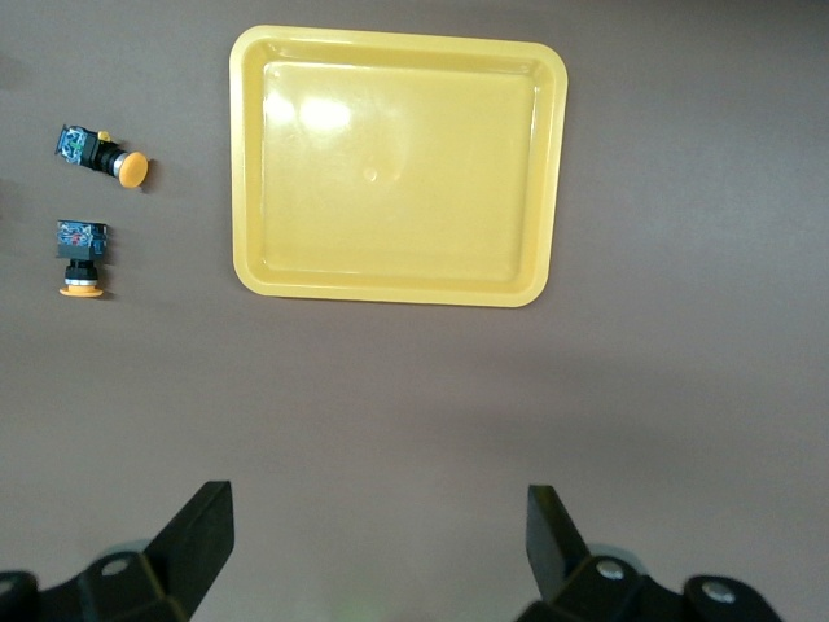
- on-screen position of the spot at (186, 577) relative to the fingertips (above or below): below
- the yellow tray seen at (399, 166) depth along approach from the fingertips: 39 centimeters
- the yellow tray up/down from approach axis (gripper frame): up by 17 centimeters
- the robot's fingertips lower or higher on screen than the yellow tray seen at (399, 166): lower
